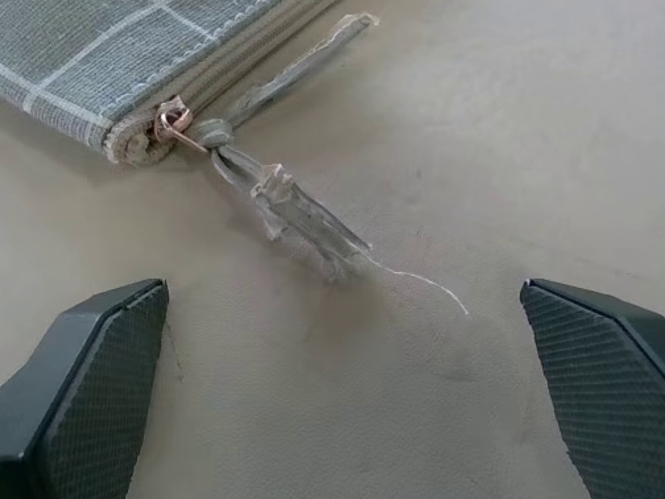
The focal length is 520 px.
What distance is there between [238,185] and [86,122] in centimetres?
3.3

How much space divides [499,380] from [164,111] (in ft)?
0.289

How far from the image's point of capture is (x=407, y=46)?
0.144 metres

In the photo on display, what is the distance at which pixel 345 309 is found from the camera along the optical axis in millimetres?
108

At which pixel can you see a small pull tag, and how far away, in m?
(286, 198), 0.104 m

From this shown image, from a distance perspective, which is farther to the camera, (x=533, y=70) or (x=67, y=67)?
(x=533, y=70)

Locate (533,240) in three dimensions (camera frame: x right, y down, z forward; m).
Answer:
(0.045, -0.002, 0.120)

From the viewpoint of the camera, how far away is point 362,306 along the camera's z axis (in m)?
0.109

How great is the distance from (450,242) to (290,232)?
0.035 meters

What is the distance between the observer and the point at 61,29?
11.2 centimetres

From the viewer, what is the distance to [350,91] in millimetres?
132

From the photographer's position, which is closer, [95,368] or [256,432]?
[95,368]

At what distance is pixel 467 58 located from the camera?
146mm

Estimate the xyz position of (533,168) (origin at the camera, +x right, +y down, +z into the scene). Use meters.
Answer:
(0.049, -0.020, 0.131)

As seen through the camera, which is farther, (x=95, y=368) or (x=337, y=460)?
(x=337, y=460)

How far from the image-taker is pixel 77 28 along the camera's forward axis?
0.368ft

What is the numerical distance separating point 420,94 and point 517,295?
0.189 feet

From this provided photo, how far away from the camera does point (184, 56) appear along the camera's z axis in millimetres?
112
